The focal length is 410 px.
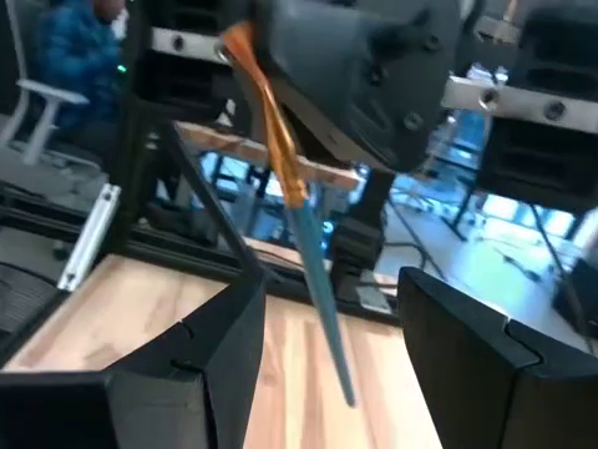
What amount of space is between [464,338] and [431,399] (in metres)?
0.023

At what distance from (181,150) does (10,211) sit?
0.276 meters

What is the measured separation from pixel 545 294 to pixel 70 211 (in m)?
3.791

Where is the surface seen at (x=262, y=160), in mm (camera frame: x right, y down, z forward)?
(-138, -241, 1529)

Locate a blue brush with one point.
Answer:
(302,237)

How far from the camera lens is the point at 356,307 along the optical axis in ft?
2.106

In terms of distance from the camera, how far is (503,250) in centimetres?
419.7

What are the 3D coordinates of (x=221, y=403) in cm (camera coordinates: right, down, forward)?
(-1.3, 3.0, 6.8)

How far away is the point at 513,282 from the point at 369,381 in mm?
3499

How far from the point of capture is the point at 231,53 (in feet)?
0.253

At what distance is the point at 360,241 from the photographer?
59.7cm

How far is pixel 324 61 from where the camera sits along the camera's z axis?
0.089 m

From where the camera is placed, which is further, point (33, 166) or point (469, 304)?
point (33, 166)

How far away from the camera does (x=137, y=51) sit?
164 millimetres

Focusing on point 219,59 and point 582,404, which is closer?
point 582,404

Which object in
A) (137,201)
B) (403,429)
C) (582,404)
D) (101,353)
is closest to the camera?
(582,404)

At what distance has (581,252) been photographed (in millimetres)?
3321

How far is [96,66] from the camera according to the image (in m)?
1.768
